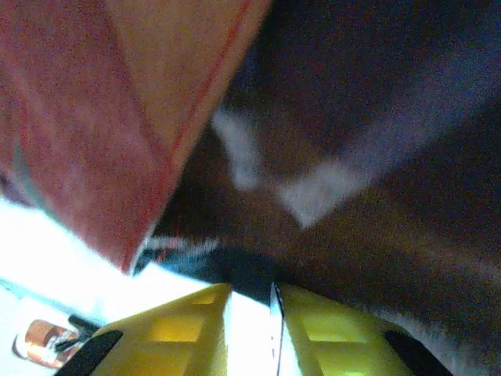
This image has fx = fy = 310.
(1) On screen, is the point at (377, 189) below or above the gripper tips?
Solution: Above.
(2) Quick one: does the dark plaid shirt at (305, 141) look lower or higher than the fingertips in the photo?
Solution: Higher.
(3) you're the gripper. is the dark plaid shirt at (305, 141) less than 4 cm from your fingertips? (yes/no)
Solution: No.
